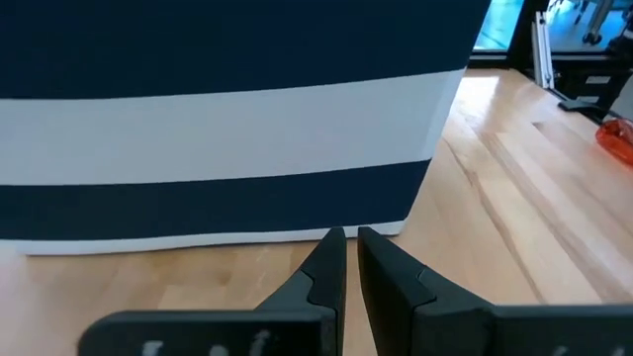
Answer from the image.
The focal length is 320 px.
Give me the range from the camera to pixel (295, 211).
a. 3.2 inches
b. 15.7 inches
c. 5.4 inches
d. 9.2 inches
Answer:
d
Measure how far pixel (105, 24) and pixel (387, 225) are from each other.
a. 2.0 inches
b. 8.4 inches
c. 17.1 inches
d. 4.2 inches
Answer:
b
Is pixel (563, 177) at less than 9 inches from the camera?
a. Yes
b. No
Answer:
b
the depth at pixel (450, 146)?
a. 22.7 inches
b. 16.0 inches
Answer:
b
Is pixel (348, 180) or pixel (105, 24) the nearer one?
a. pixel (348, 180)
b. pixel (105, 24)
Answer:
b
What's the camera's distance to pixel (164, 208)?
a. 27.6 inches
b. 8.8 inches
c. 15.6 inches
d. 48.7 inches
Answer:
b
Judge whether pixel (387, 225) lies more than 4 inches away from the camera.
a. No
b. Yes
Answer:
b
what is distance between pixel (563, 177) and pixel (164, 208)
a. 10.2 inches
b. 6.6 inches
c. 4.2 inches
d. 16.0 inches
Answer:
d
